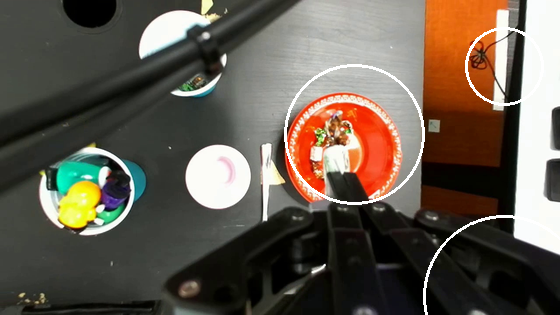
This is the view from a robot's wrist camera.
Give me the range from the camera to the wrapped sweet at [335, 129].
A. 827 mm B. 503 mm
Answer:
B
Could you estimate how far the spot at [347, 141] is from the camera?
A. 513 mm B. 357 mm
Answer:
A
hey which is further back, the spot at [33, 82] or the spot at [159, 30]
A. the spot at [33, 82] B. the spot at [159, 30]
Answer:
A
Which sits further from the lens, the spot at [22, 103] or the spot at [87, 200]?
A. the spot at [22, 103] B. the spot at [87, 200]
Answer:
A
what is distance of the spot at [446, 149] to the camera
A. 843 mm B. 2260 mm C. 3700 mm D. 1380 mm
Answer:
D
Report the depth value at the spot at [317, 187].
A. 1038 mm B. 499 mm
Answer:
B
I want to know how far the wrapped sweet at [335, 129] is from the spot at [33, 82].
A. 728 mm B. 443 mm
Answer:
B
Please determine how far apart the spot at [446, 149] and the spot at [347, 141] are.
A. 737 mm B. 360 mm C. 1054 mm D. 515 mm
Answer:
C
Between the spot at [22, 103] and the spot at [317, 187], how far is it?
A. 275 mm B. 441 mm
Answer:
B
